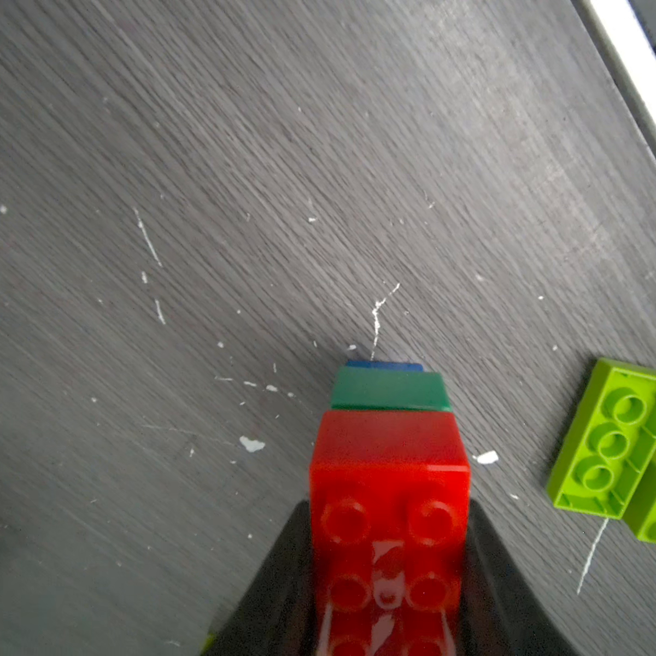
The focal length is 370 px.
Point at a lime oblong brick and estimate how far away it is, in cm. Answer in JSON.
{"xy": [631, 399], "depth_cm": 15.2}
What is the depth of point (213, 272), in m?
0.141
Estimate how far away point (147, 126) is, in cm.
12.6
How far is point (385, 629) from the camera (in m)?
0.073
